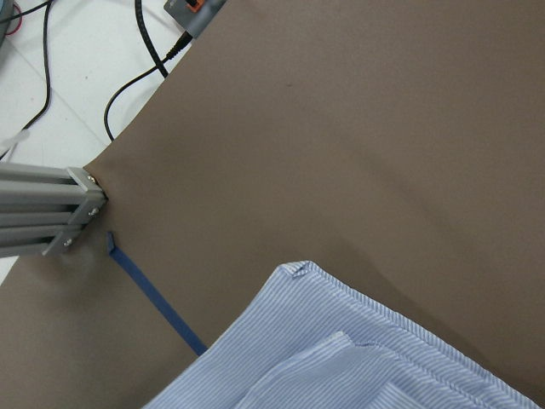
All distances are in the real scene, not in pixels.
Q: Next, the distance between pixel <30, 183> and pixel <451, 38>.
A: ~28 centimetres
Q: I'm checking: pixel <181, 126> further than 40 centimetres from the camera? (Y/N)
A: N
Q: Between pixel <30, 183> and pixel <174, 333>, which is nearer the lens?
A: Pixel <30, 183>
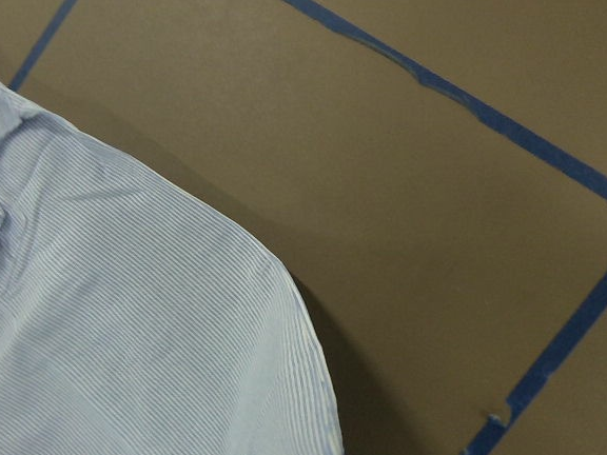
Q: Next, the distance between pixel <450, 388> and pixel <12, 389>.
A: ~29 centimetres
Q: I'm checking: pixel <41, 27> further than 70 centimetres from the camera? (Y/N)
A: N
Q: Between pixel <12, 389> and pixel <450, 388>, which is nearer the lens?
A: Pixel <450, 388>
